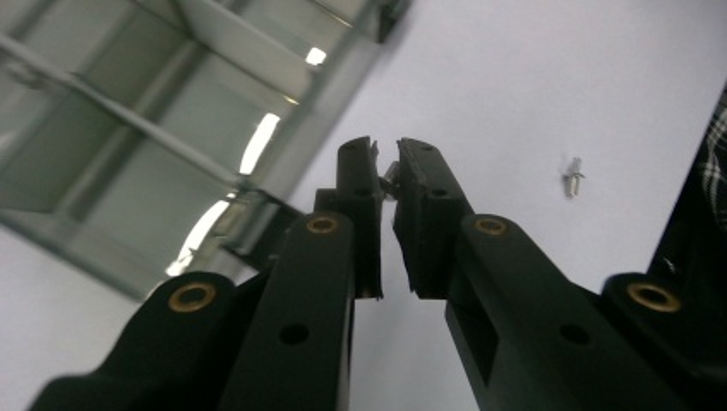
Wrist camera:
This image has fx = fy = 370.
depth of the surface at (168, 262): 6in
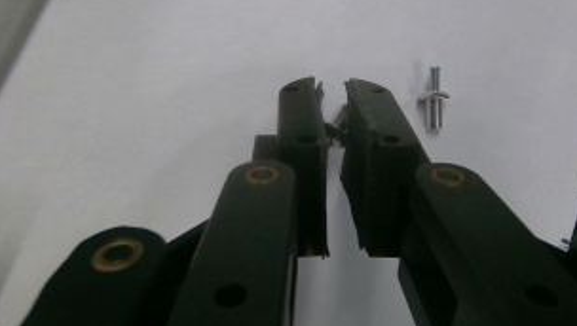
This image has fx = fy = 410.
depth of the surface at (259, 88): 5in
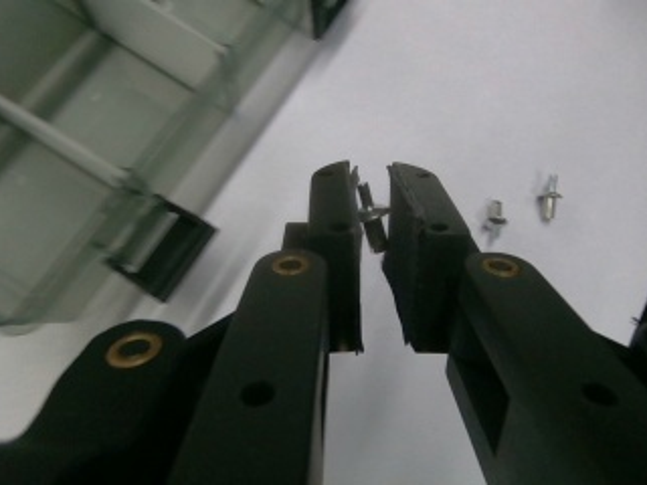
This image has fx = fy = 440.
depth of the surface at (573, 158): 8in
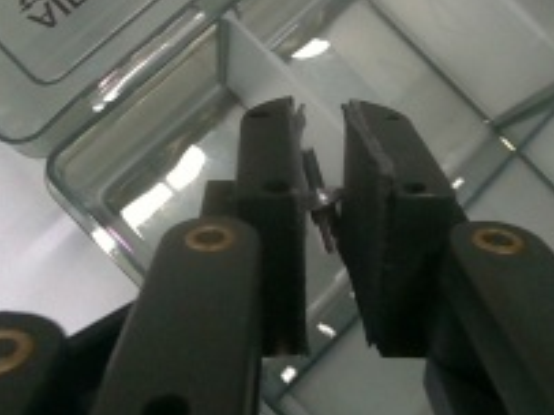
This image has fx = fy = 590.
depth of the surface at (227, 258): 3in
